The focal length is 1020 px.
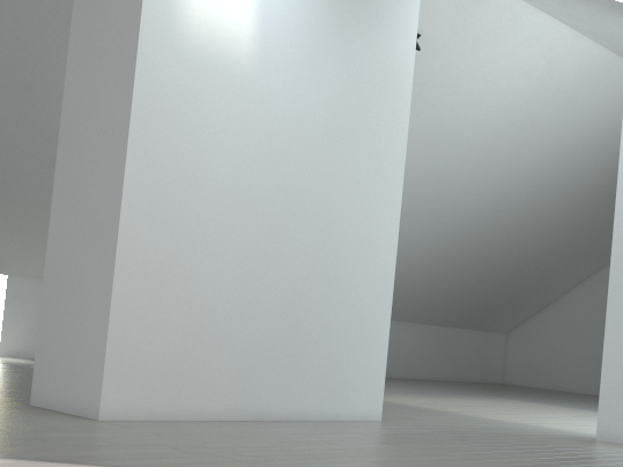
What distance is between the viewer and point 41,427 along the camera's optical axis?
16.9ft

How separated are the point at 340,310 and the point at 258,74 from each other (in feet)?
5.90

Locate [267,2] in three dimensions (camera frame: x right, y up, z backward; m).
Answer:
(-0.29, 1.50, -6.76)

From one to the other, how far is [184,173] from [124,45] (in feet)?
2.74

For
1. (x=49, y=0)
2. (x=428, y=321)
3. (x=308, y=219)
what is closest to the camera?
(x=308, y=219)

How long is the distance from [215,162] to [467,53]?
17.3ft

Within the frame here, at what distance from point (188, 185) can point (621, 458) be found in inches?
130

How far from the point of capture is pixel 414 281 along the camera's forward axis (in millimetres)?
15346

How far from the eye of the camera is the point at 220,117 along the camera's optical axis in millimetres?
6450

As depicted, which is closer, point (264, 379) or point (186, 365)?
point (186, 365)

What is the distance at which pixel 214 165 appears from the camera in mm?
6414

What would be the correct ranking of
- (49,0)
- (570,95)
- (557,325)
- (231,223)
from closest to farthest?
1. (231,223)
2. (49,0)
3. (570,95)
4. (557,325)

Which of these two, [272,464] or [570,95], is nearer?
[272,464]

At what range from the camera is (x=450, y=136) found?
1225cm

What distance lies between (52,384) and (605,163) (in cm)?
1025

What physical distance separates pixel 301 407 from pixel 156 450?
94.8 inches

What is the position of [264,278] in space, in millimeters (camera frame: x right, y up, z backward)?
(-314, -295, -6759)

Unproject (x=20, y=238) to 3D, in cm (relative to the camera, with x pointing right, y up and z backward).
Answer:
(-305, -5, -1059)

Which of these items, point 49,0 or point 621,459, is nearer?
point 621,459

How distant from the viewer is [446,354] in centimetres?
1745

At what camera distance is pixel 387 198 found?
775 centimetres

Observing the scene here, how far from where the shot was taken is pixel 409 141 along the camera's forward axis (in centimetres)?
1199

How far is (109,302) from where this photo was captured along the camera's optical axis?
5.82 metres
